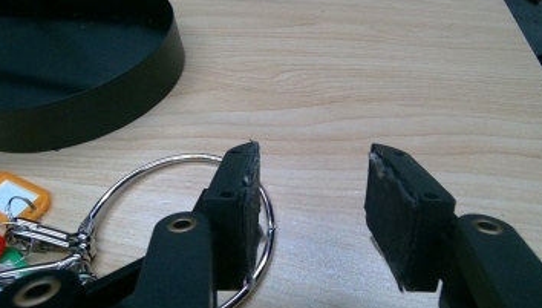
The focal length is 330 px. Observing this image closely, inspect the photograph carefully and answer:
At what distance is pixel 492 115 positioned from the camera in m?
0.190

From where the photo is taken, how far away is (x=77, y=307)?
5.6 cm

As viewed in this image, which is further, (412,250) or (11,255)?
(11,255)

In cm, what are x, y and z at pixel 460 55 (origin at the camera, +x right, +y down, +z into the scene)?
(13.6, -7.0, 23.2)

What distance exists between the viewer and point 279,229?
150mm

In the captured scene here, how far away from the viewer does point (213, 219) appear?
74mm

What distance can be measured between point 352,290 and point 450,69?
6.72 inches

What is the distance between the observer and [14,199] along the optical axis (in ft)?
0.546

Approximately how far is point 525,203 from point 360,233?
0.081 metres

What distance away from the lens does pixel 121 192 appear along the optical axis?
0.556ft

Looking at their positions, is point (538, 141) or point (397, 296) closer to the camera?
point (397, 296)

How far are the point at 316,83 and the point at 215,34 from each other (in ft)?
0.337

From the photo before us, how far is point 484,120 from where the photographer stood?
0.615 feet

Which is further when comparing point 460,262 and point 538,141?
point 538,141

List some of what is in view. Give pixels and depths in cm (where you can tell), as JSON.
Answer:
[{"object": "ring", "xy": [140, 172]}, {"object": "orange tag", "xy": [6, 196], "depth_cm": 16.9}]

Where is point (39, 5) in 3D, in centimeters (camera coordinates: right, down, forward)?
(-19.2, -12.3, 28.6)

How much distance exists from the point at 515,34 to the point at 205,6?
25.7 cm

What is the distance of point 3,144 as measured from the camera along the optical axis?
0.608 feet
